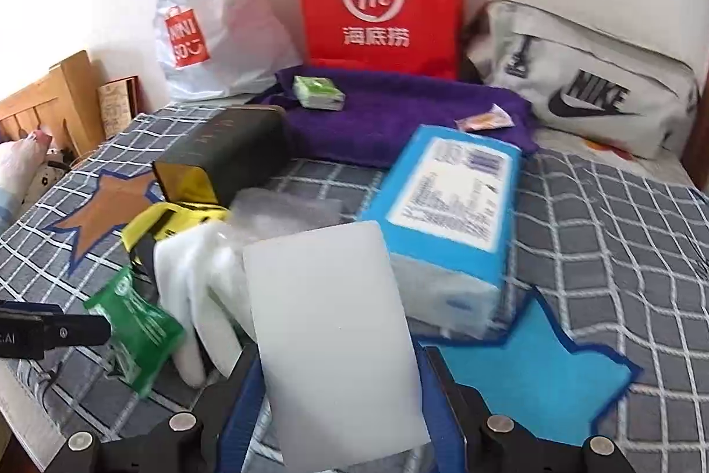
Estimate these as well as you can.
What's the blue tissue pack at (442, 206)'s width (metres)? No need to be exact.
0.09
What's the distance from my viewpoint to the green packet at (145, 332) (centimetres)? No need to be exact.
21
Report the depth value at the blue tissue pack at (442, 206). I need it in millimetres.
211
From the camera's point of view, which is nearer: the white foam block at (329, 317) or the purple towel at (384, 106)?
white foam block
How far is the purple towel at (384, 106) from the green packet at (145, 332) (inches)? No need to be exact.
16
